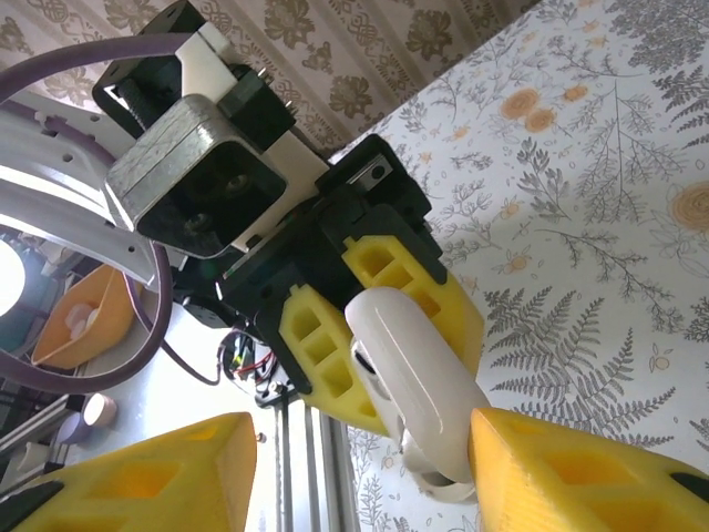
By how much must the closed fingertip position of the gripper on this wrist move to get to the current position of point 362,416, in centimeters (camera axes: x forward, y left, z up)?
(4.8, 0.0, -1.4)

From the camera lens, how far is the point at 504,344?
33.2 centimetres

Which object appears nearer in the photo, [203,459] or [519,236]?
[203,459]

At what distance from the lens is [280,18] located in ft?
1.86

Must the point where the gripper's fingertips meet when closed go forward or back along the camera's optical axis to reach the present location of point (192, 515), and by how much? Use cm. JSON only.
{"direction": "back", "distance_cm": 3.2}

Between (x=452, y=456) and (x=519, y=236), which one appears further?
(x=519, y=236)

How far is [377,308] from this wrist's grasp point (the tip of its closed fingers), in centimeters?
3.8

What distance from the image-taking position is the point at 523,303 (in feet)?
1.11

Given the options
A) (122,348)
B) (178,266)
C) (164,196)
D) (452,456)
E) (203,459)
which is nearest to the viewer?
(203,459)

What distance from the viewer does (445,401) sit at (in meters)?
0.10

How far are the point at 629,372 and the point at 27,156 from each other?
40.4cm

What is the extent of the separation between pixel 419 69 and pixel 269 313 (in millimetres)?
583

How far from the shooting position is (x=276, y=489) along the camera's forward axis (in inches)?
15.54

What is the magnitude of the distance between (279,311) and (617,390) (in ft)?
0.75

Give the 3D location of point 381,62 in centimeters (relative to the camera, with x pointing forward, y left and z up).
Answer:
(62.6, -3.5, 29.5)

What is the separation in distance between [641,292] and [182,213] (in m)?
0.29

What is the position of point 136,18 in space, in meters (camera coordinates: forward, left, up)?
(0.534, 0.276, 0.309)

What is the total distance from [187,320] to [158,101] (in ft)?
1.73

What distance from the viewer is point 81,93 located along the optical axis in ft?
1.80

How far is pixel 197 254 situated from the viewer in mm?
146

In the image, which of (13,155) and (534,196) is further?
(534,196)

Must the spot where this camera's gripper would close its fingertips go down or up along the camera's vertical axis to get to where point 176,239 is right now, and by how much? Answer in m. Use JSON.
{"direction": "up", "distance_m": 0.044}

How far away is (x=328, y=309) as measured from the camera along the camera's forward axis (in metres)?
0.16

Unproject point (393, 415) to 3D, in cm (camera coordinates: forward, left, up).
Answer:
(12.4, -1.0, -4.3)

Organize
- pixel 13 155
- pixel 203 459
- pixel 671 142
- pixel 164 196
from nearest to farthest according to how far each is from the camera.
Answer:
pixel 203 459
pixel 164 196
pixel 13 155
pixel 671 142

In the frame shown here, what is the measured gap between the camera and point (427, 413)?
0.332 ft

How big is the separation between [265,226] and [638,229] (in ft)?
0.90
